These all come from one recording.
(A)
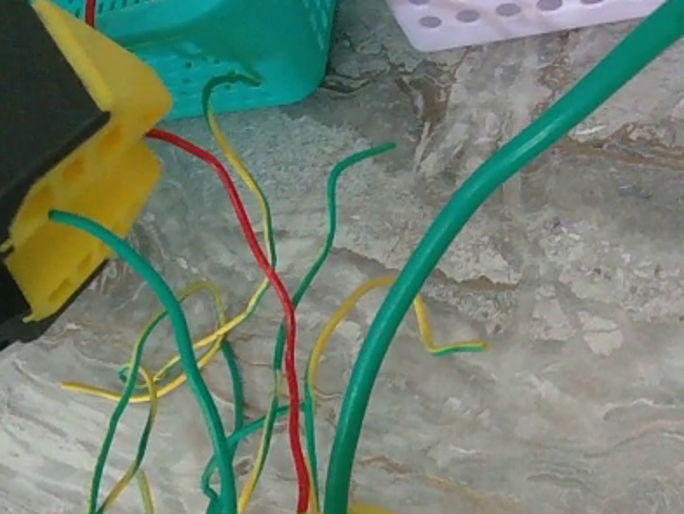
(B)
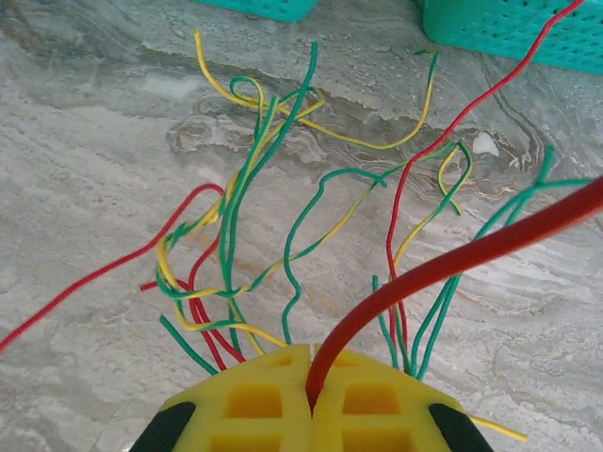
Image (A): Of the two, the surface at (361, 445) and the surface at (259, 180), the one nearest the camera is the surface at (361, 445).
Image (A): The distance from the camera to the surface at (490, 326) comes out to 24.2 centimetres.
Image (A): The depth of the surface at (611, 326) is 22.6 centimetres.
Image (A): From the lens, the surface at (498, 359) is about 23.7 centimetres away.
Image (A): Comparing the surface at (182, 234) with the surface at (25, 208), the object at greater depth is the surface at (182, 234).
